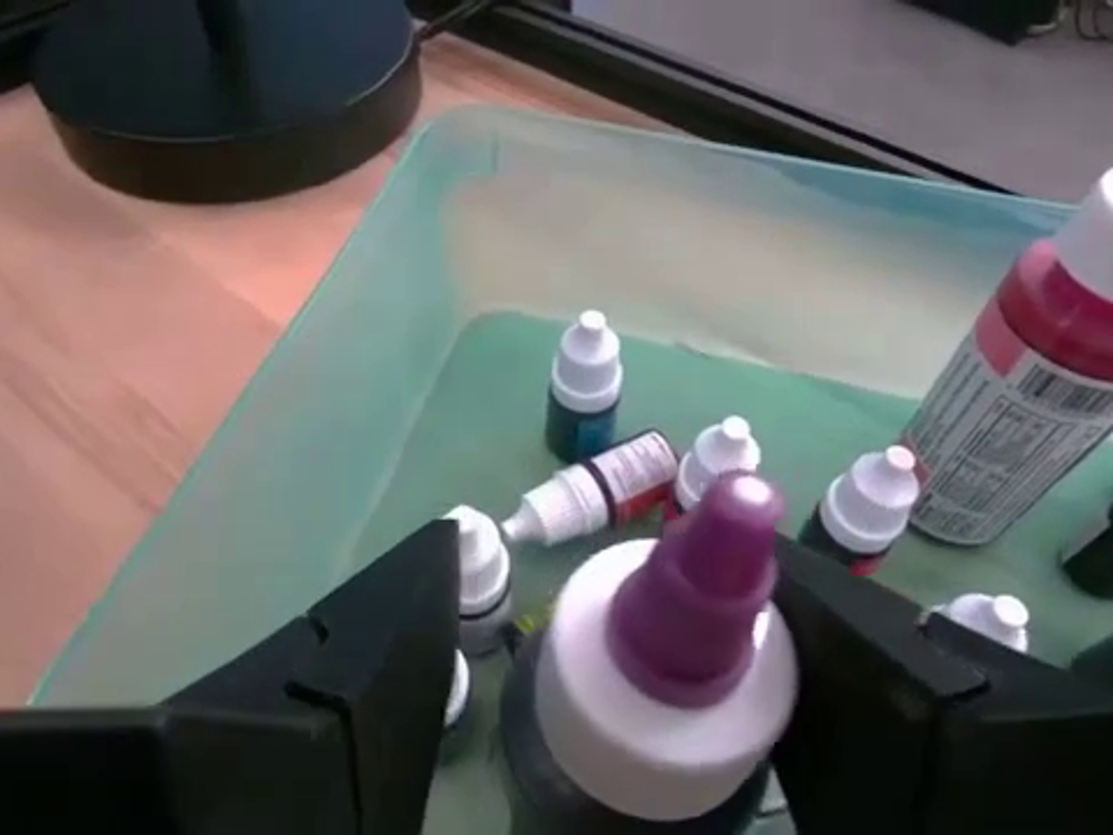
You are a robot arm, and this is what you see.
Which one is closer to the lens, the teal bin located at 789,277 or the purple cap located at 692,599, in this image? purple cap
